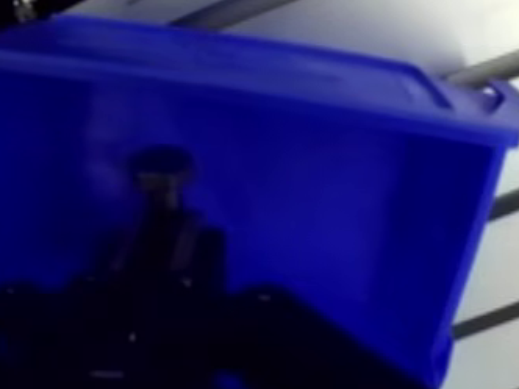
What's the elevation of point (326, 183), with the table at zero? about 0.0cm
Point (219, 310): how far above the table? about 9.2cm
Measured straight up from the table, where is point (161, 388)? about 12.2cm
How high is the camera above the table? about 19.7cm
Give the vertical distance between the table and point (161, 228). about 5.7cm
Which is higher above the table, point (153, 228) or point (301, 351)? point (301, 351)
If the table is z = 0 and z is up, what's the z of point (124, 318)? about 10.0cm
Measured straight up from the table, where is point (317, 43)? about 0.0cm
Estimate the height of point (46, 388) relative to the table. about 12.6cm
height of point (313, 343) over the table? about 10.3cm
